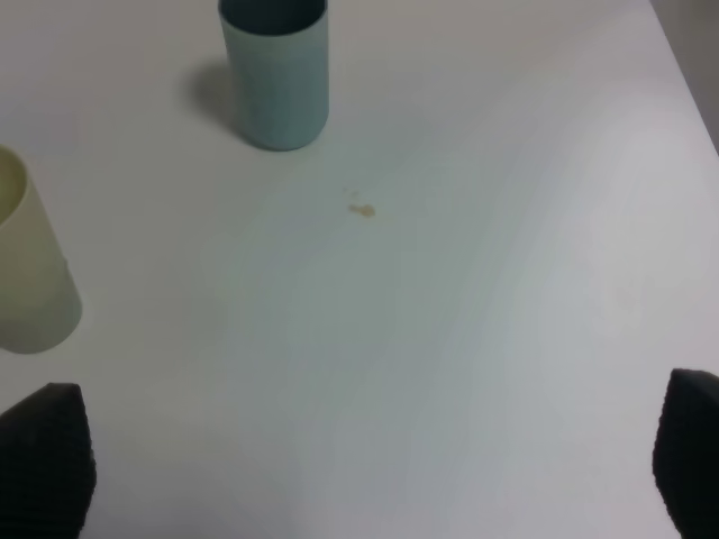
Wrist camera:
Question: With x growing to the right, is centre_x minus the pale green cup @ 28,271's x less than zero?
Answer: no

Question: With the origin at the pale green cup @ 28,271 and x increasing to the left in the image, is the teal cup @ 275,70's x coordinate positive or negative?
Answer: negative

Question: If the photo is rotated 90 degrees clockwise, which ends up farther left: the teal cup @ 275,70 or the pale green cup @ 28,271?
Answer: the pale green cup

